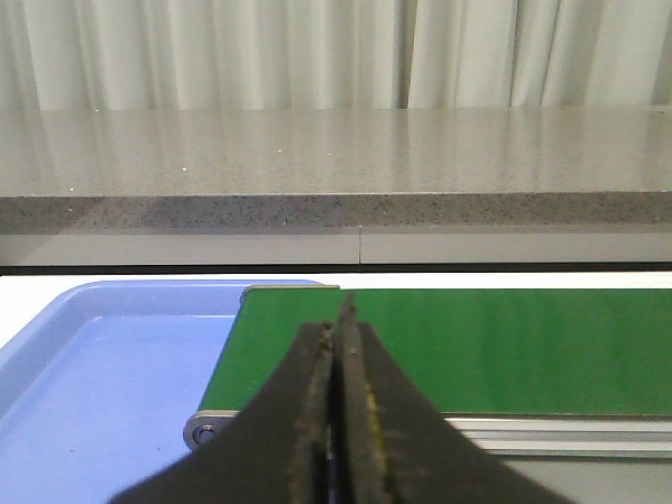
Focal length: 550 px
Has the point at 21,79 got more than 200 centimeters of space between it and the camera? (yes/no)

no

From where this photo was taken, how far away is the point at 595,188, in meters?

Close to 0.595 meters.

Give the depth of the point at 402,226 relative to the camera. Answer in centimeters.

About 61.0 centimeters.

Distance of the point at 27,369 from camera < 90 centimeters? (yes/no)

yes

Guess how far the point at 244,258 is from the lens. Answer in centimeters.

I'd estimate 63.9 centimeters.

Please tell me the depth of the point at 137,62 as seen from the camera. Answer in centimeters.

It's roughly 113.1 centimeters from the lens.

